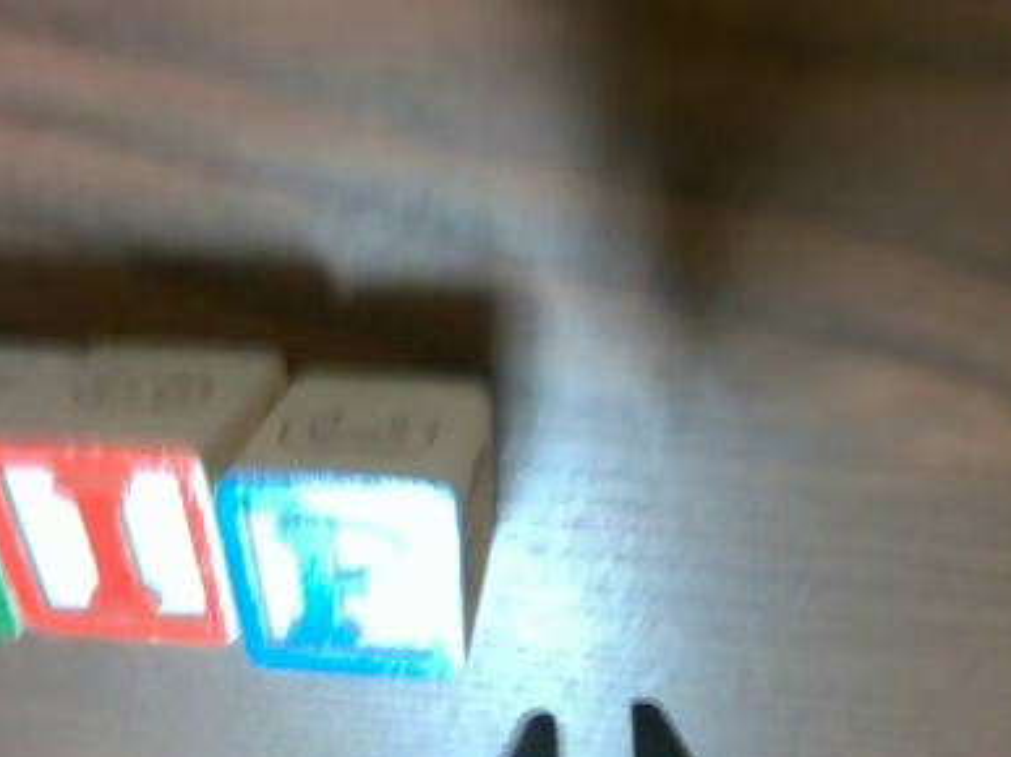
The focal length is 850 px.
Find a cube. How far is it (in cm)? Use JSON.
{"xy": [356, 492], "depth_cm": 10.0}
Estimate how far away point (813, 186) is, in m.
0.109
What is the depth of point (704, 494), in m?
0.133
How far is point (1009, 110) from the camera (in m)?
0.103
